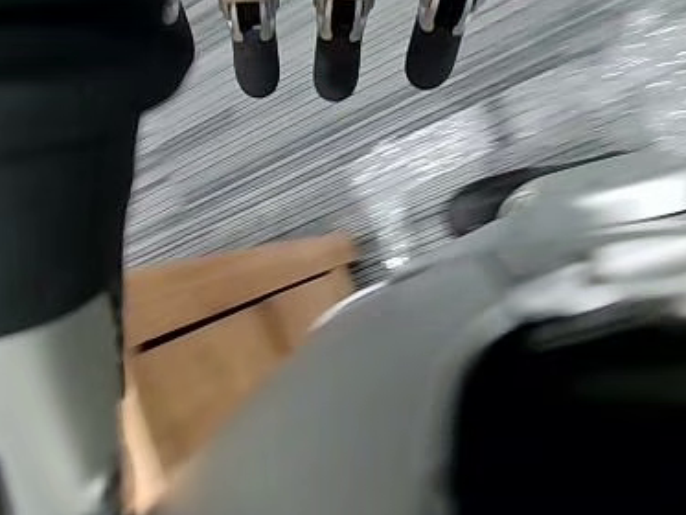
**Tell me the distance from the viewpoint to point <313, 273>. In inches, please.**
Estimated at 18.5 in.

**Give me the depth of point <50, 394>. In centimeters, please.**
Somewhere near 6.5 cm.

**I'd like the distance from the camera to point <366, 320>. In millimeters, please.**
Somewhere near 139 mm.

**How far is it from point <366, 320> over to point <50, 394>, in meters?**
About 0.084 m, straight-line.

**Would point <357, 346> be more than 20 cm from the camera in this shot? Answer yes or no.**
no

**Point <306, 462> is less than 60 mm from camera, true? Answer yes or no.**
no

